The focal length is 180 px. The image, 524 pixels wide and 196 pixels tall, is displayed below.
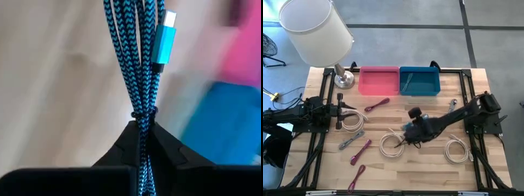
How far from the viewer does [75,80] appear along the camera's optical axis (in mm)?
162

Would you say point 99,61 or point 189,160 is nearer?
point 189,160

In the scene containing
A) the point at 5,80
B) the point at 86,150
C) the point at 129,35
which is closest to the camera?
the point at 129,35

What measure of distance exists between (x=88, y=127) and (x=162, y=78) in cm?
11.5

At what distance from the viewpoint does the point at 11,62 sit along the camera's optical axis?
0.417 feet

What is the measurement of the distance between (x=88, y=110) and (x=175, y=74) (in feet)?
0.441

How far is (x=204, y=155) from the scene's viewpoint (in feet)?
0.834

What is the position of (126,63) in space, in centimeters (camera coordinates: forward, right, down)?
(8.5, -0.2, -1.7)

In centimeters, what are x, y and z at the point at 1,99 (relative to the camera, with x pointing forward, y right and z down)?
(13.1, -9.7, 0.1)

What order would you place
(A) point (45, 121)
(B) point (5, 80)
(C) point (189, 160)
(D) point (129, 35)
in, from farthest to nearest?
(A) point (45, 121)
(B) point (5, 80)
(D) point (129, 35)
(C) point (189, 160)

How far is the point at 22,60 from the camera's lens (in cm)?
13.1

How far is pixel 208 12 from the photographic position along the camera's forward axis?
9.67 inches

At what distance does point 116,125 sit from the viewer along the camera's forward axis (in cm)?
21.3

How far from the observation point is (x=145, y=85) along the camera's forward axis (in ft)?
0.283

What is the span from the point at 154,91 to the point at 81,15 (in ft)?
0.331

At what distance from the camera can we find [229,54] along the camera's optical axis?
0.878 ft

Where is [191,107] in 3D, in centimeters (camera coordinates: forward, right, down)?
(29.5, 10.1, 1.6)

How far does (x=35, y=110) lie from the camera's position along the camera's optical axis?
0.149 metres

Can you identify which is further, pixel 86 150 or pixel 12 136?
pixel 86 150

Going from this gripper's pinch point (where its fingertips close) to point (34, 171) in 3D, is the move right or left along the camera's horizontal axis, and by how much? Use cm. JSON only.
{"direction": "left", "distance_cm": 2.8}

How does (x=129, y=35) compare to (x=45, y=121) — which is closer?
(x=129, y=35)

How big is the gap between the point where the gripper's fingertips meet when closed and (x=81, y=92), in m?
0.087

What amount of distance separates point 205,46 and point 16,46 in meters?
0.248

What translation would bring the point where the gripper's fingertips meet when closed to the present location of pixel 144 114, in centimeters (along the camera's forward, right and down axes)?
(-2.0, -0.2, -1.0)

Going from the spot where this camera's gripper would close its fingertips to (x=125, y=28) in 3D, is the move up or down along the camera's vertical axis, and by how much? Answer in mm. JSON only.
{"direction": "up", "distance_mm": 51}

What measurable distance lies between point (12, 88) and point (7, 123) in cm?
3.0

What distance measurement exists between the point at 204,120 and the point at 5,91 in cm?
25.2
